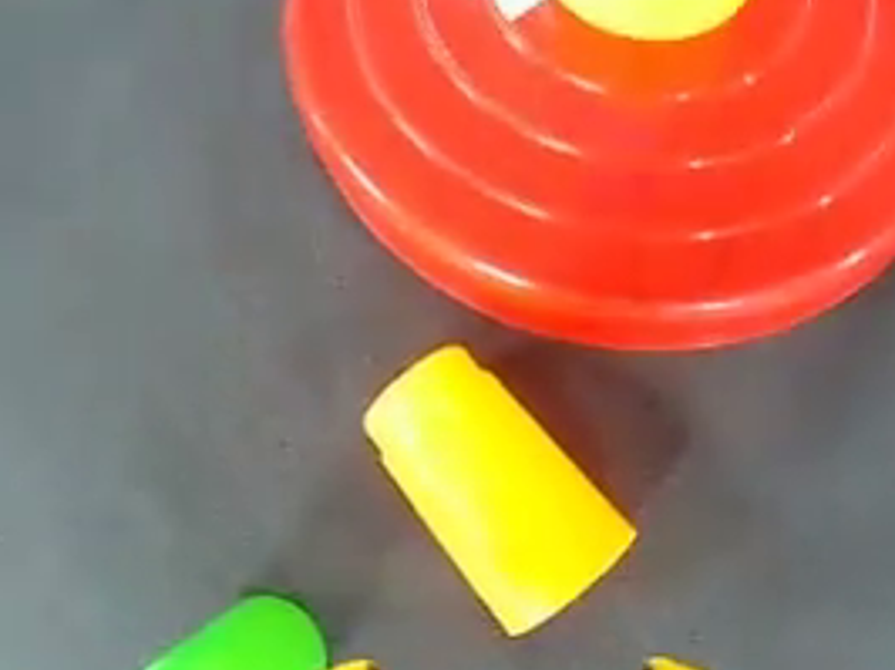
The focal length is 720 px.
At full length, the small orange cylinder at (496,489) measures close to 53mm.
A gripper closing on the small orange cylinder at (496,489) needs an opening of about 29mm.
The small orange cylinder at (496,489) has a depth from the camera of 131mm.
